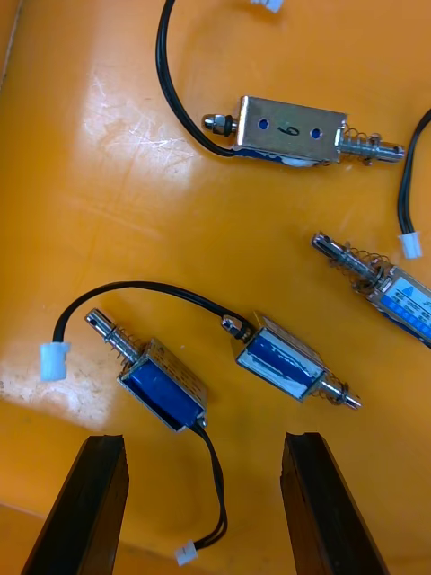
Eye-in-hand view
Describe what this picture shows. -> Four small metal solenoids with springs and wires lie scattered on a scuffed orange surface, with two black gripper fingers at the bottom.
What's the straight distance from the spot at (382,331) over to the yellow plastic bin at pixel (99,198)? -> The segment joining the spot at (382,331) and the yellow plastic bin at pixel (99,198) has a length of 109 millimetres.
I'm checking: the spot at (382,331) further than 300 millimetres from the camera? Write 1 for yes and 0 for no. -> 0
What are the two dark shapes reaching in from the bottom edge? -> They are the fingers of the gripper.
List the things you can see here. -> There are four metal solenoids with spring plungers, black wires, white plug connectors, an orange surface and two black gripper fingers.
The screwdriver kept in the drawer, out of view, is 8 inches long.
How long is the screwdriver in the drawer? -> The screwdriver is 8 inches long.
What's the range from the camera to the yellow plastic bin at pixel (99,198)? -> The camera's distance to the yellow plastic bin at pixel (99,198) comes out to 115 millimetres.
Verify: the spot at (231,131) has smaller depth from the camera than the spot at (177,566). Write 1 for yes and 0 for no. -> 1
